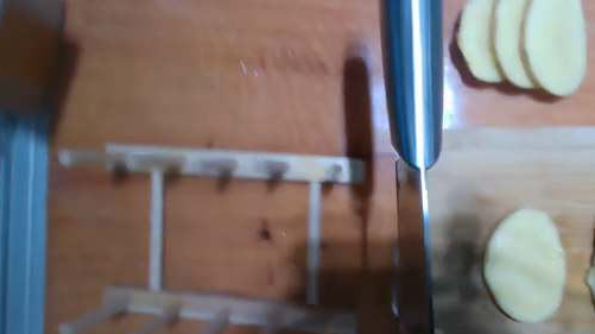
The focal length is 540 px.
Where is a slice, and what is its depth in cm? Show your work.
Pixel: (526, 260)
Endpoints: (524, 209), (524, 321)
Size in the image = 321 − 209 = 112 px
Actual size ≈ 8.7 cm
Depth = focal length × actual size ÷ size in the image = 540 × 8.7 ÷ 112 = 41.9 cm
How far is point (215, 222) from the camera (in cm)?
45.6
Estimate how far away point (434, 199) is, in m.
0.424
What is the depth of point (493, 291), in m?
0.421
